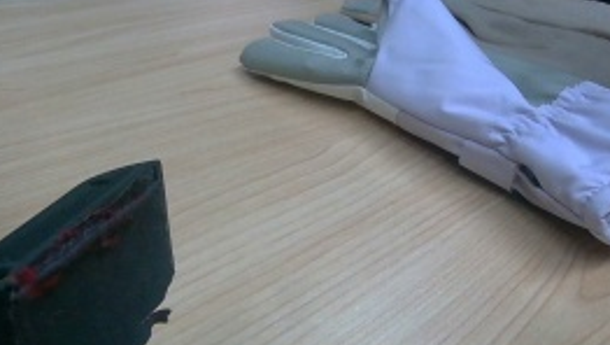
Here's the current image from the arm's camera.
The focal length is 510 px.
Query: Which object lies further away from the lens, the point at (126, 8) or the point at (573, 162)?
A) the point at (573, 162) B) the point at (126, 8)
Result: B) the point at (126, 8)
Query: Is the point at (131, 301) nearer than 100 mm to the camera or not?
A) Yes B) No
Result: A) Yes
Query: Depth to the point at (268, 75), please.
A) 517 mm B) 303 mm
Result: B) 303 mm
